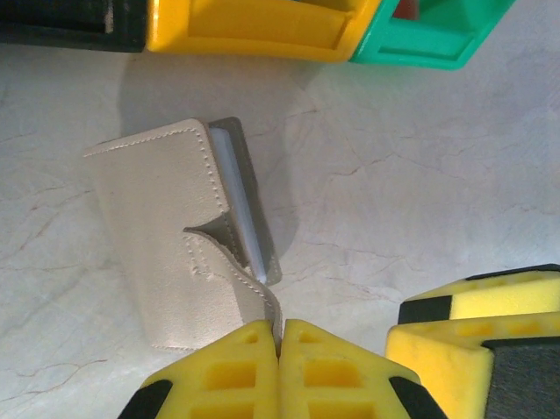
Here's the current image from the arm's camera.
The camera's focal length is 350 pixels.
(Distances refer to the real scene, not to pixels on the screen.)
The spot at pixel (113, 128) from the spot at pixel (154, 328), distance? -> 10.3 cm.
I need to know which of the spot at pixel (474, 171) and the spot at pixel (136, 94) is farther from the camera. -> The spot at pixel (474, 171).
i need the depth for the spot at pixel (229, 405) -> 5.7 cm.
